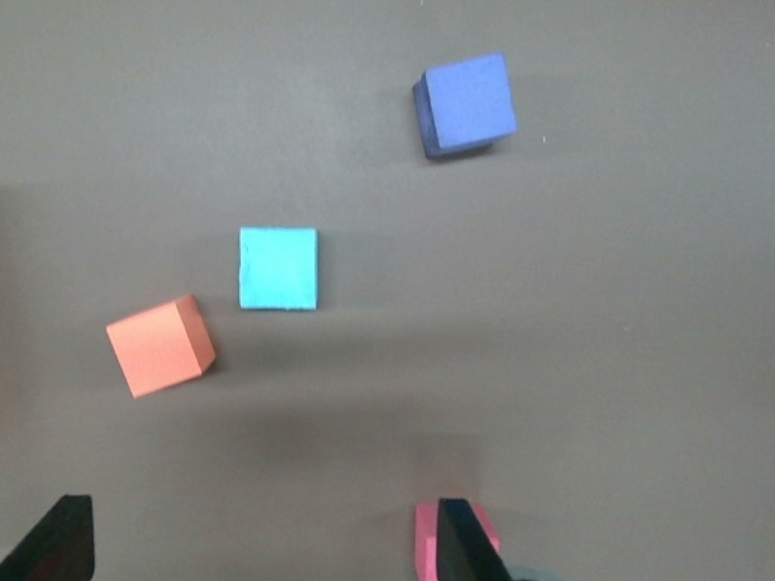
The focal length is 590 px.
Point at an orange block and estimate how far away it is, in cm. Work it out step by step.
Position in the image: (164, 345)
Edges: (149, 310), (176, 382)
Size in the image = sqrt((176 - 149)^2 + (382 - 310)^2) = 77 px
Real size: about 6.0 cm
Depth = focal length * real size / size in the image = 590 * 6.0 / 77 = 46.0 cm
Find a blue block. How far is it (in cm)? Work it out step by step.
Position in the image: (277, 258)
Edges: (278, 229), (278, 309)
Size in the image = 309 - 229 = 80 px
Real size: about 6.1 cm
Depth = focal length * real size / size in the image = 590 * 6.1 / 80 = 45.0 cm
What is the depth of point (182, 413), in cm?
52.3
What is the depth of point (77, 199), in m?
0.50
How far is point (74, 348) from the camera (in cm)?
51.9
